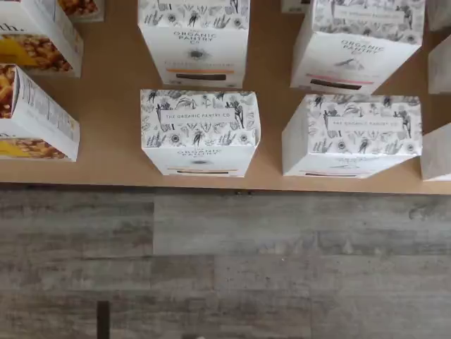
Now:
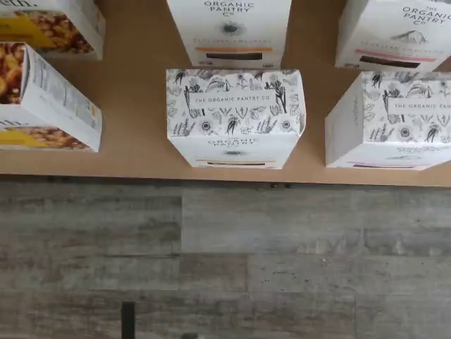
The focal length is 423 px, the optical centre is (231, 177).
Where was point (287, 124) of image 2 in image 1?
[245, 138]
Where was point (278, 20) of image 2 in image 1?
[238, 48]
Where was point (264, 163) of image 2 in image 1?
[228, 172]
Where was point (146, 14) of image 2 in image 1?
[122, 37]
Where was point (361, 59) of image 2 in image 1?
[311, 82]
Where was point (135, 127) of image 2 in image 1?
[111, 139]
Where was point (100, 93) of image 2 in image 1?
[78, 108]
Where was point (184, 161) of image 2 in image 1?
[156, 170]
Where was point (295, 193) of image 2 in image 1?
[257, 200]
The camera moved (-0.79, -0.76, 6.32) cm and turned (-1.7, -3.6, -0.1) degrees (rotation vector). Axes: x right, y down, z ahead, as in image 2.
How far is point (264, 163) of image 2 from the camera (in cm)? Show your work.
In image 1: (228, 172)
Lens distortion: small
Corrected for the turn = (228, 172) rotated by (1.7, 3.6, 0.1) degrees = (255, 159)
Shift in x = 255 - 264 = -9 px, too small to triangulate
Estimated depth: about 51.0 cm
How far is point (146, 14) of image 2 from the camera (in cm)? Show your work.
In image 1: (122, 37)
Lens distortion: small
Corrected for the turn = (122, 37) rotated by (1.7, 3.6, 0.1) degrees = (149, 25)
Shift in y = 25 - 14 = 11 px
Pixels from centre = 25 - 177 = -152 px
Depth = (focal length * move down - pixels from centre * move ahead) / shift = (423 * (-0.76) - (-152) * 6.32) / 11 = (-321.48 - (-960.64)) / 11 = 639.16 / 11 = 58.1 cm
